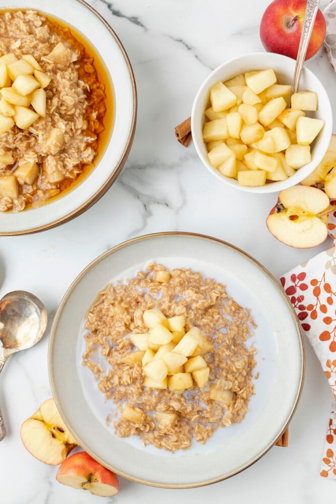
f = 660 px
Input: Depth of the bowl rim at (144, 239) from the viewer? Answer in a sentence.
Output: The z-distance from the camera to the bowl rim at (144, 239) is 24.2 inches.
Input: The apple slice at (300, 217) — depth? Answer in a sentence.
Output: The camera sees the apple slice at (300, 217) at a depth of 24.4 inches.
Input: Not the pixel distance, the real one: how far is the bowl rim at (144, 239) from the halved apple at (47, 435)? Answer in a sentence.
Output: The estimated distance from the halved apple at (47, 435) to the bowl rim at (144, 239) is 8.3 inches.
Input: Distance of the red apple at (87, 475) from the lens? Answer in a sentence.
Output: Looking through the camera, the red apple at (87, 475) is about 24.3 inches away.
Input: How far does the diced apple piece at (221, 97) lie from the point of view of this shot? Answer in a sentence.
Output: The range from the camera to the diced apple piece at (221, 97) is 23.2 inches.
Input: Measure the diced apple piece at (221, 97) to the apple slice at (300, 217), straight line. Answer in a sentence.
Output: As the crow flies, the diced apple piece at (221, 97) to the apple slice at (300, 217) is 5.3 inches.
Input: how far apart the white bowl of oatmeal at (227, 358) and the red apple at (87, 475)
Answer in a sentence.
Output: The vector from the white bowl of oatmeal at (227, 358) to the red apple at (87, 475) has a length of 6.8 inches.
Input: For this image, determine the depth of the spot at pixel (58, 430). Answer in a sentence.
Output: The z-distance from the camera to the spot at pixel (58, 430) is 25.0 inches.
